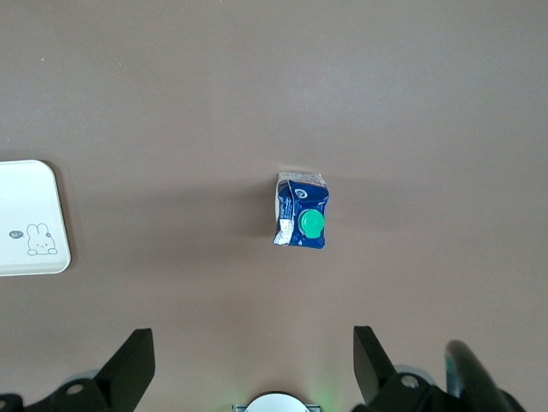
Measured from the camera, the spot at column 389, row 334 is 0.668 meters away.
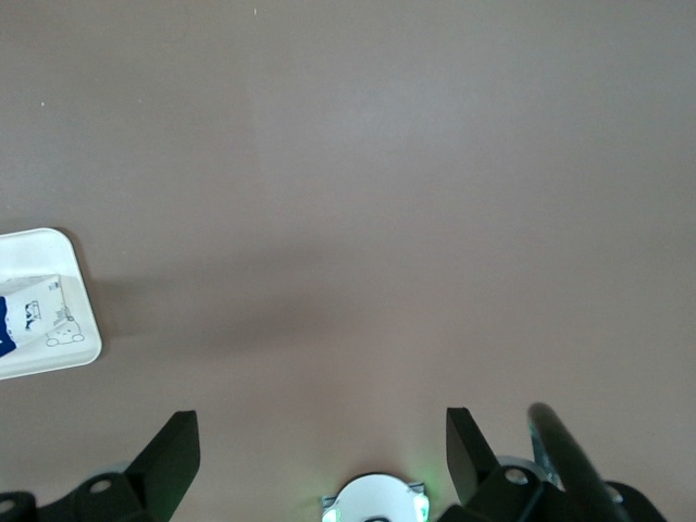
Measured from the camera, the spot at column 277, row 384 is 0.691 meters away.
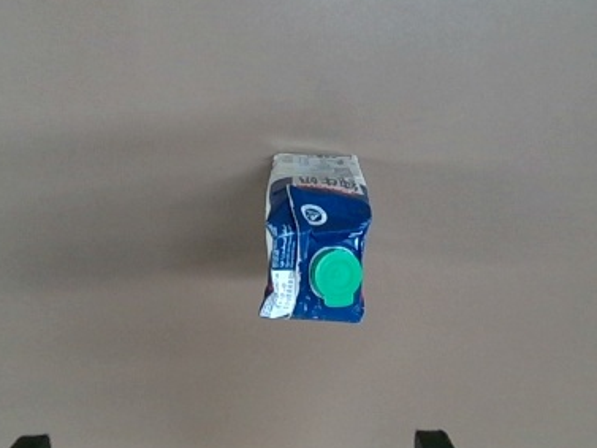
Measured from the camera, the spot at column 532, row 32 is 0.526 meters away.
